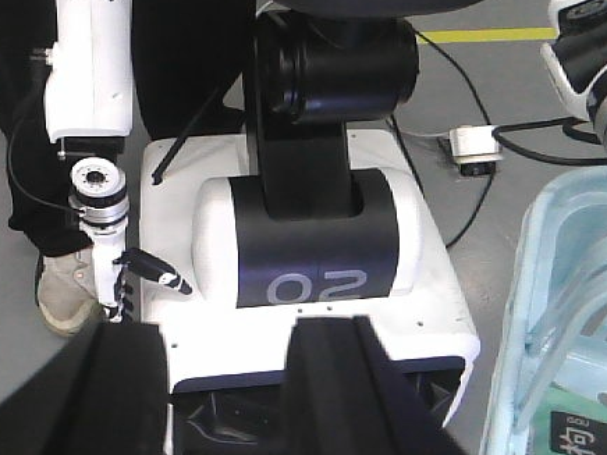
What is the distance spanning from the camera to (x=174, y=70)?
3.327 feet

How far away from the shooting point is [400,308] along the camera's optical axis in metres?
0.96

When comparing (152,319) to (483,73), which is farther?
(483,73)

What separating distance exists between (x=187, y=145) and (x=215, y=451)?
0.47 m

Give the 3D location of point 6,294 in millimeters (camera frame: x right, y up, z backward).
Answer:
(-547, -125, -1229)

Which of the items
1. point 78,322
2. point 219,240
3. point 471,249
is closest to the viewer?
point 219,240

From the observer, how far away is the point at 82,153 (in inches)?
27.64

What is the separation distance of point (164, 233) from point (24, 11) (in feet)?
1.20

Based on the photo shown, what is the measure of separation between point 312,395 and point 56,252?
109.1 centimetres

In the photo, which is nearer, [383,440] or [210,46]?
[383,440]

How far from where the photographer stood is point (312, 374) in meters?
0.10

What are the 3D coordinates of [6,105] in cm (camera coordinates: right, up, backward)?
(-42.5, 17.5, -93.9)

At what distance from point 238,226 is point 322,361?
2.514 ft

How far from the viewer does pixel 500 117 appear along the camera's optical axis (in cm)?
174.4

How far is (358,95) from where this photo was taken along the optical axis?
689mm

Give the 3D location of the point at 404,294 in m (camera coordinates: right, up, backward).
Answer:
(0.137, -0.091, -0.970)

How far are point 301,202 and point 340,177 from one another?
6.6 centimetres

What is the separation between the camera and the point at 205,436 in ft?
3.10

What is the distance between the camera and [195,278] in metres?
0.94

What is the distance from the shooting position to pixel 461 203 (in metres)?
1.54

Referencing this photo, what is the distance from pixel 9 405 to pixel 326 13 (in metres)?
0.50

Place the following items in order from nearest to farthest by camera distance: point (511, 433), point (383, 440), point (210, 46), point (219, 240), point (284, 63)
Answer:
point (383, 440) < point (511, 433) < point (284, 63) < point (219, 240) < point (210, 46)

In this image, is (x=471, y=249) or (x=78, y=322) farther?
(x=471, y=249)
